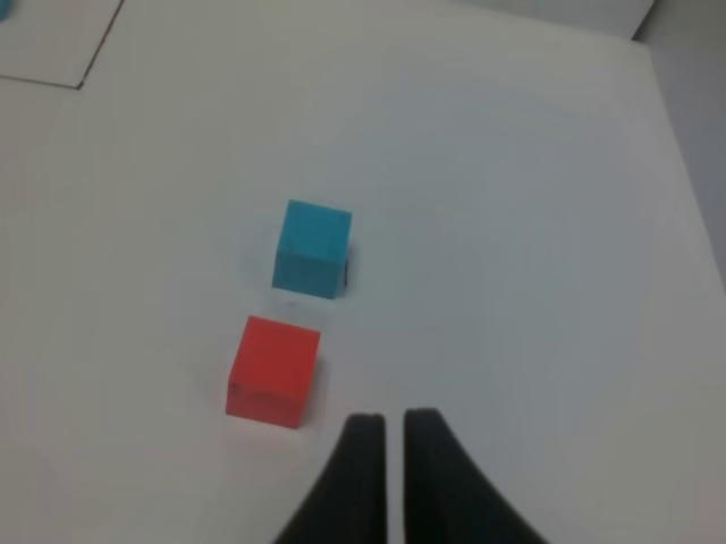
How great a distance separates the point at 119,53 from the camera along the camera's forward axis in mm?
545

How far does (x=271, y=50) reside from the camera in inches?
23.01

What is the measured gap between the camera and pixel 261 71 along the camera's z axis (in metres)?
0.565

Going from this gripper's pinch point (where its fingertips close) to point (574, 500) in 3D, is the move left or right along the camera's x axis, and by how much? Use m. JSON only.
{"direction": "right", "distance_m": 0.114}

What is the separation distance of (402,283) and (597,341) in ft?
0.441

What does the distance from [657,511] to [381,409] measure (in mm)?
165

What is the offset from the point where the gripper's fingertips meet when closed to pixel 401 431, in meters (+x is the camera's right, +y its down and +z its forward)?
(0.018, 0.060, 0.273)

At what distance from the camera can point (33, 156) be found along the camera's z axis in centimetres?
46.6

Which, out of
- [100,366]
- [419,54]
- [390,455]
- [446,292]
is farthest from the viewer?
[419,54]

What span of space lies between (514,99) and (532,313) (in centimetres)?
23.0

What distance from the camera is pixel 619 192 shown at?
0.556 m

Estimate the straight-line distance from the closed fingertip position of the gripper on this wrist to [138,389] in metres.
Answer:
0.291

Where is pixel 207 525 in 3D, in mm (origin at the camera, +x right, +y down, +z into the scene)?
(-78, 125, 344)

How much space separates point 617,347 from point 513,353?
7.5 cm

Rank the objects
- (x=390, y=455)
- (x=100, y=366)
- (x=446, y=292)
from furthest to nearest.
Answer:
(x=446, y=292), (x=100, y=366), (x=390, y=455)

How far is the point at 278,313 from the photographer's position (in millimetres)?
427

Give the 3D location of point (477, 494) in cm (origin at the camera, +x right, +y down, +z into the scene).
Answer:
(1.4, 2.8, 8.8)

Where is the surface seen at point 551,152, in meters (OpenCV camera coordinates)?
(0.153, -0.100, 0.571)

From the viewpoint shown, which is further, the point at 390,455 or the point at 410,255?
the point at 410,255

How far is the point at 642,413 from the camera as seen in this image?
43.2 cm

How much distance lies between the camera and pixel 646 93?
65.1cm

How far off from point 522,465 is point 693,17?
45.2 centimetres

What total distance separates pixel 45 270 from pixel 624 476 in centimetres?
36.0

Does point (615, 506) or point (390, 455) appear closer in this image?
point (390, 455)

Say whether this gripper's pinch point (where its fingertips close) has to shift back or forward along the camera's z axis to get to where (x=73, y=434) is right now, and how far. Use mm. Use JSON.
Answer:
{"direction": "forward", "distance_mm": 238}

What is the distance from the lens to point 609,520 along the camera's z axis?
385mm

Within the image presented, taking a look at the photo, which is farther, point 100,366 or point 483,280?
point 483,280
